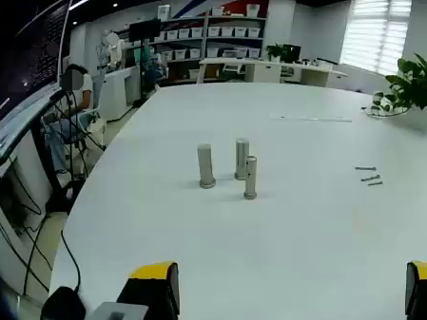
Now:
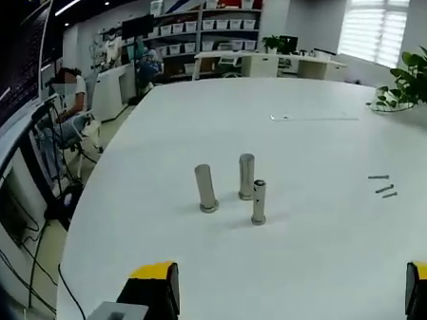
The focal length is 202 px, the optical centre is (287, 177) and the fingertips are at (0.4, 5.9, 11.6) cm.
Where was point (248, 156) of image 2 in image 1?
[244, 140]
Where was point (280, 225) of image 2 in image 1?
[269, 200]
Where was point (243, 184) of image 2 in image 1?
[239, 166]
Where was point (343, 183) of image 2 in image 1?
[332, 172]
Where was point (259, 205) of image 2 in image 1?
[250, 179]
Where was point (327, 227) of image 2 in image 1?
[313, 205]
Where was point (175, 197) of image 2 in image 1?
[176, 175]
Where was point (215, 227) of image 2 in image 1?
[211, 201]
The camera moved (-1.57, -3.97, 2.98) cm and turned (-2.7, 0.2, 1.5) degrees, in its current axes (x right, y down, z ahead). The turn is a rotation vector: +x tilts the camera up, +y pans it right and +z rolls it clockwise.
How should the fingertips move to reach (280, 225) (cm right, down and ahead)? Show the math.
In image 1: (269, 200)
Lens distortion: small
With the camera's turn undone = (269, 200) rotated by (2.7, -0.2, -1.5) degrees = (269, 191)
Parallax in y = 191 - 225 = -34 px
Pixels from centre = 191 - 177 = 14 px
Depth = (focal length * move down - pixels from centre * move ahead) / parallax = (202 * (-3.97) - 14 * 2.98) / (-34) = (-801.94 - 41.72) / (-34) = -843.66 / (-34) = 24.8 cm
Right of the camera ≈ -1.0 cm
Down from the camera ≈ 6.0 cm
From the fingertips = (right, down, depth) - fingertips = (-1.0, 6.0, 24.8) - (0.4, 5.9, 11.6) = (-1.4, 0.1, 13.2) cm
Between the fingers? no
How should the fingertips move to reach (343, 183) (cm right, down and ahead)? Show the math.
In image 1: (332, 172)
Lens distortion: small
With the camera's turn undone = (332, 172) rotated by (2.7, -0.2, -1.5) degrees = (331, 161)
Parallax in y = 161 - 183 = -22 px
Pixels from centre = 161 - 177 = -16 px
Depth = (focal length * move down - pixels from centre * move ahead) / parallax = (202 * (-3.97) - (-16) * 2.98) / (-22) = (-801.94 - (-47.68)) / (-22) = -754.26 / (-22) = 34.3 cm
Right of the camera ≈ 9.7 cm
Down from the camera ≈ 1.0 cm
From the fingertips = (right, down, depth) - fingertips = (9.7, 1.0, 34.3) - (0.4, 5.9, 11.6) = (9.3, -4.9, 22.7) cm
Between the fingers? no
